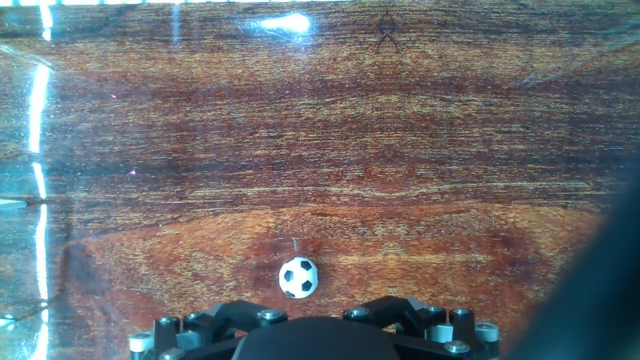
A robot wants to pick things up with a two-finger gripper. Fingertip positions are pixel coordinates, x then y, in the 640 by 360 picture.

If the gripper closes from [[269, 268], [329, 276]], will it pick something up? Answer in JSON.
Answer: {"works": true}

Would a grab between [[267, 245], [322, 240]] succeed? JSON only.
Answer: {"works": false, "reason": "slips"}

